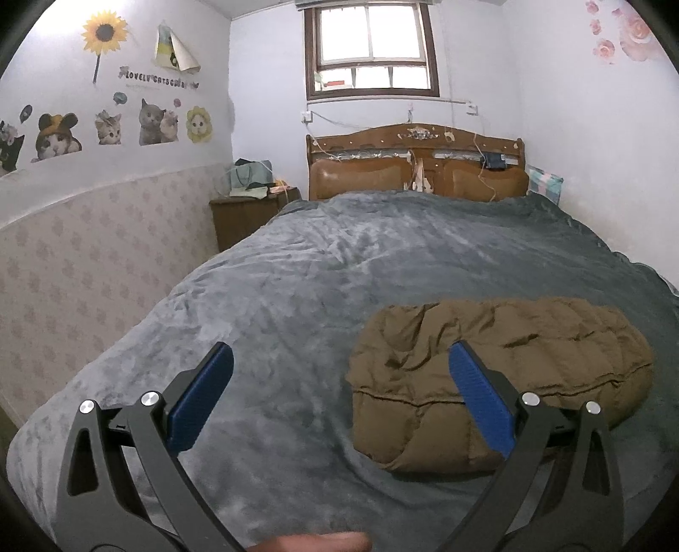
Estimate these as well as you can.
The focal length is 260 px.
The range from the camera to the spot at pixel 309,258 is 86.3cm.
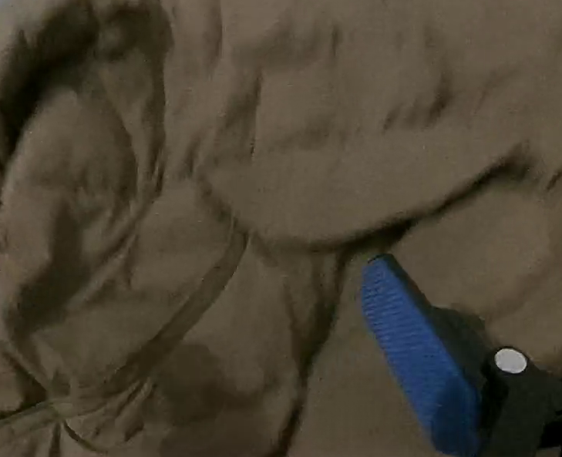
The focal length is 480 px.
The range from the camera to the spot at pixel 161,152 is 24.3cm.
